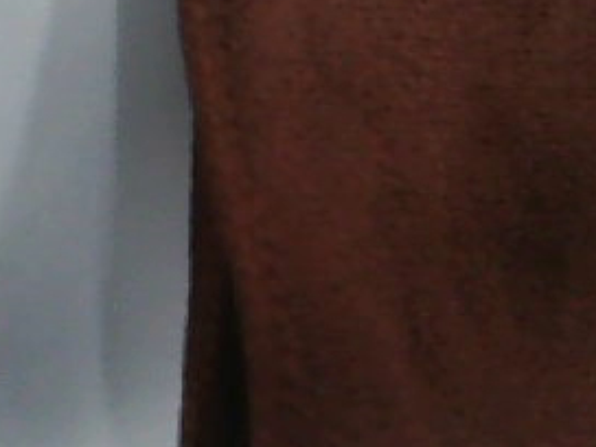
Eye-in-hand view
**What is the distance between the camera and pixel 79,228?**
Roughly 5.3 inches from the viewpoint.

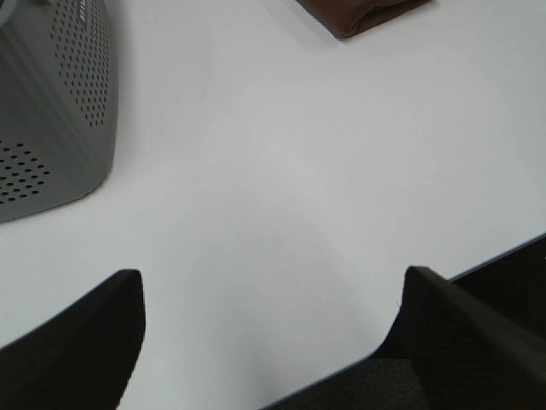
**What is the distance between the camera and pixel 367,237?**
Roughly 14.9 inches from the viewpoint.

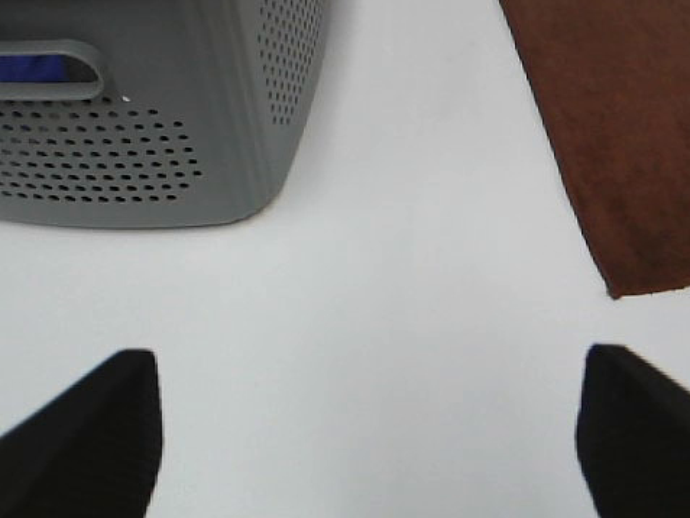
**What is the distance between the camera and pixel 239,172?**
Roughly 16.7 inches from the viewpoint.

